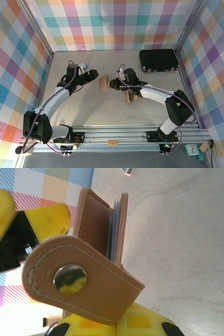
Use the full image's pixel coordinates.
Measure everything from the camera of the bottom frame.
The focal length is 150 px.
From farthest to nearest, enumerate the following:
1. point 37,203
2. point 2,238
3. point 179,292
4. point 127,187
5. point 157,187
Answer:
point 37,203 > point 127,187 > point 157,187 > point 179,292 > point 2,238

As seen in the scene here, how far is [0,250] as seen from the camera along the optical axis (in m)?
0.161

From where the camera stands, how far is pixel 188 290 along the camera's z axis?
21.5 cm

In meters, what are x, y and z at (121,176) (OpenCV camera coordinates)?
(0.025, -0.200, 0.392)

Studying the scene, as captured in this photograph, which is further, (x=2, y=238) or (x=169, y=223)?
(x=169, y=223)

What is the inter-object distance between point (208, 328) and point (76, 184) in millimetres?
609

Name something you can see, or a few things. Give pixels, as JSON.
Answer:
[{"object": "card holder", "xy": [95, 216]}]

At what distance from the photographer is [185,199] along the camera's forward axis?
0.750ft

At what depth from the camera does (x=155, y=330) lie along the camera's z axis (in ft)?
0.192

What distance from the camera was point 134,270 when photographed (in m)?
0.318

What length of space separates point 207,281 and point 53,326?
0.618 m

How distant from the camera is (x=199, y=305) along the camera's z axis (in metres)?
0.200

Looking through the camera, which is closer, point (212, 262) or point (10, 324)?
point (212, 262)

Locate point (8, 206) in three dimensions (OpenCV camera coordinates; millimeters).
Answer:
(-70, -31, 100)

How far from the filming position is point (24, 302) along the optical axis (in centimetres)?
60.9

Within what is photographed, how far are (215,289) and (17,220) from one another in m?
0.264

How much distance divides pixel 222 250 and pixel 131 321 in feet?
0.568

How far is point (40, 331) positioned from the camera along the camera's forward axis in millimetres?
674
